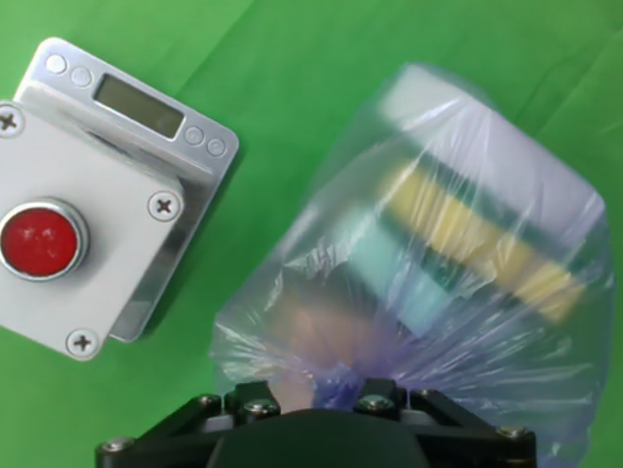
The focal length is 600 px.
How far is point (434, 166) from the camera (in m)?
0.24
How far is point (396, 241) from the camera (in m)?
0.25
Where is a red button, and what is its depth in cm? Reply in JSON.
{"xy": [39, 236], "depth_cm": 20.5}
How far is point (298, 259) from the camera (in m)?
0.25
